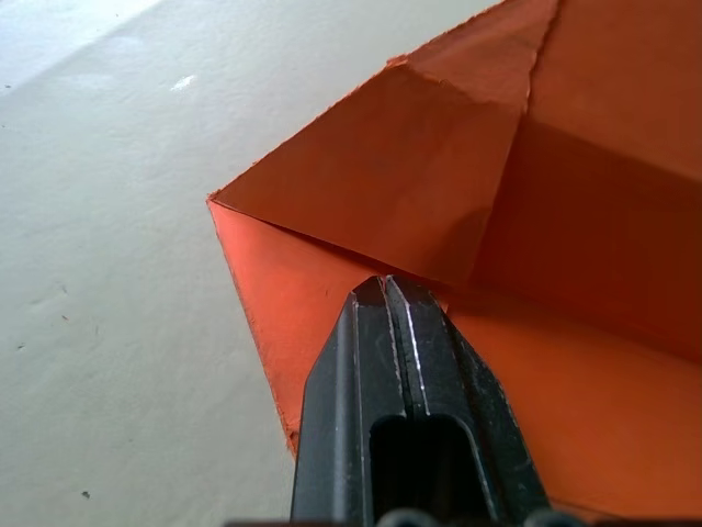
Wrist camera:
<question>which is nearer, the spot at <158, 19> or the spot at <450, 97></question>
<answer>The spot at <450, 97>.</answer>
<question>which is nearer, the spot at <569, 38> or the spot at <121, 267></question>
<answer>The spot at <569, 38>.</answer>
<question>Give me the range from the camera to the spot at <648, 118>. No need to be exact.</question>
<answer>About 8 centimeters.</answer>
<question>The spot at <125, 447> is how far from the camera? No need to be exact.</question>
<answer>About 8 centimeters.</answer>
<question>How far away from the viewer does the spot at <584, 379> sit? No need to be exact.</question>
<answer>About 9 centimeters.</answer>
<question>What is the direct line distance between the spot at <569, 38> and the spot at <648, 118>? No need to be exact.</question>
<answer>About 2 centimeters.</answer>
